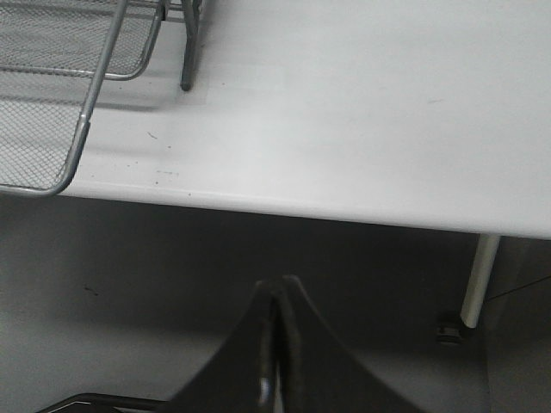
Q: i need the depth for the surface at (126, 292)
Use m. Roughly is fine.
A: Around 1.08 m
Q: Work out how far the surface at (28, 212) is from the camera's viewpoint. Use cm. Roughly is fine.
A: Around 117 cm
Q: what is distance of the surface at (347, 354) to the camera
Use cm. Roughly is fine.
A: Around 8 cm
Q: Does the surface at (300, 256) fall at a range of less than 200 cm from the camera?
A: Yes
